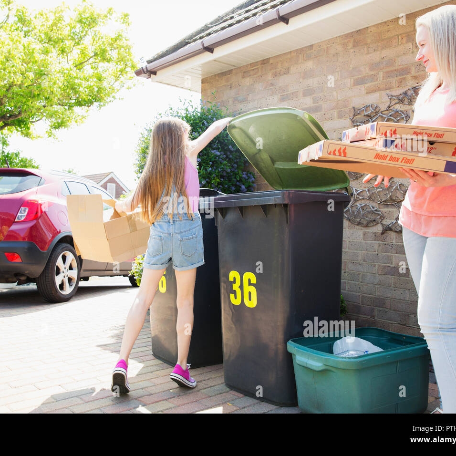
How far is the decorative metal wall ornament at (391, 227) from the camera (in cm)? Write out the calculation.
Opposite edges: (382, 226), (402, 226)
Physical span ≈ 18.7 cm
Span in the image = 402 - 382 = 20 px
Focal length ≈ 460 px
Distance = focal length × physical span / span in the image = 460 × 18.7 / 20 = 430.1 cm
